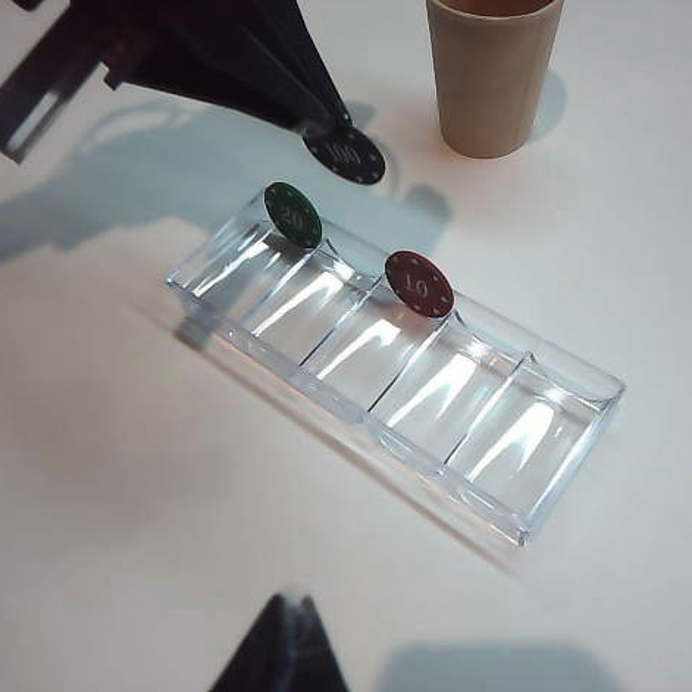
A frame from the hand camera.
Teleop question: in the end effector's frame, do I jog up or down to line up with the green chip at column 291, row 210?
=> down
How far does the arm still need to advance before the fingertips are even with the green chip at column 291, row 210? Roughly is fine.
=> about 27 centimeters
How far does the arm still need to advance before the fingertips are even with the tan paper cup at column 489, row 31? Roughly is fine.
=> about 27 centimeters
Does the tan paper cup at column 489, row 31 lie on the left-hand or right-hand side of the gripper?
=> right
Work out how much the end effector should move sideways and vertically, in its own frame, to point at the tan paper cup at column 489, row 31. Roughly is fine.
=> right 7 centimeters and up 4 centimeters
